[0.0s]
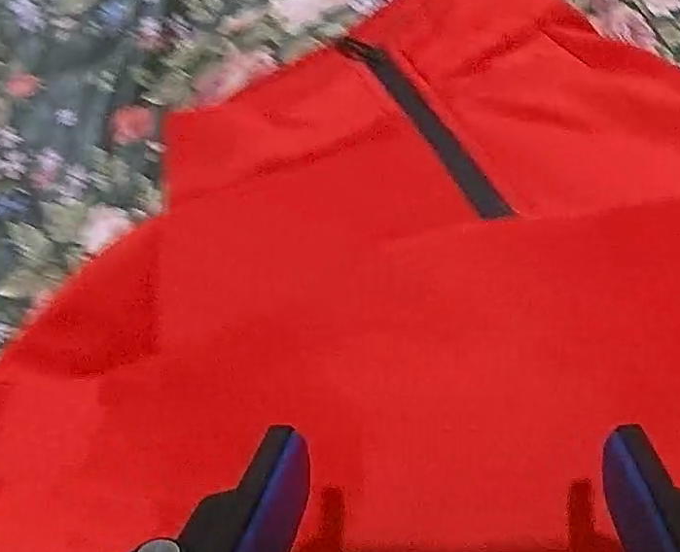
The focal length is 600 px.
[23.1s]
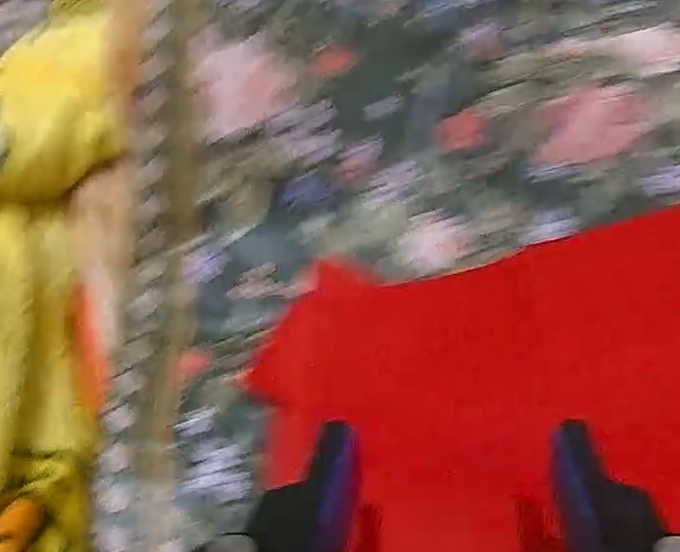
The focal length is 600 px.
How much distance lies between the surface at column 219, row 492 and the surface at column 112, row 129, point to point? 19.8 centimetres
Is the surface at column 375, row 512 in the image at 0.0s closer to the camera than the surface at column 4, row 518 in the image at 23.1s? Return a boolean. true
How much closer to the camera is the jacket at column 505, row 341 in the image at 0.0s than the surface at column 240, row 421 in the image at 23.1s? 8.3 centimetres
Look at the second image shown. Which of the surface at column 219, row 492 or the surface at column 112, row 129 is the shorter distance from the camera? the surface at column 219, row 492
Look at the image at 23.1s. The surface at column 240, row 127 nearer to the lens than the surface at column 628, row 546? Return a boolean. false
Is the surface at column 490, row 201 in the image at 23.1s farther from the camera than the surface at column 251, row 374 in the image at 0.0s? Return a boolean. true
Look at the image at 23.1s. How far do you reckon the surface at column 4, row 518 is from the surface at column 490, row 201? 28.3 centimetres
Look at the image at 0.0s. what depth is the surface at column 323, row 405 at 18.6 centimetres
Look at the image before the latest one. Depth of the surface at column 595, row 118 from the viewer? 22.5 centimetres
